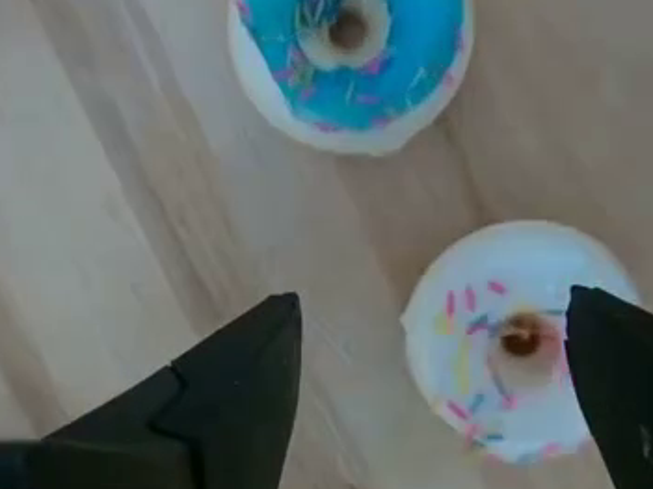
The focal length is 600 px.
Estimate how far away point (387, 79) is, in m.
0.122
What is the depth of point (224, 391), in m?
0.068
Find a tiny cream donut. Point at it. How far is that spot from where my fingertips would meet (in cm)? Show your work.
Where the fingertips would meet: at (429, 304), depth ≈ 11.0 cm
Tiny cream donut: at (490, 302), depth ≈ 12.9 cm
Forward = object depth - fingertip depth = 12.9 - 11.0 = 1.9 cm
Right of the fingertips ≈ 1.5 cm
Down from the fingertips ≈ 0.3 cm
Distance = sqrt(forward^2 + right^2 + down^2) = sqrt(1.9^2 + 1.5^2 + 0.3^2) = 2.4 cm
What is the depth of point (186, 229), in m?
0.142
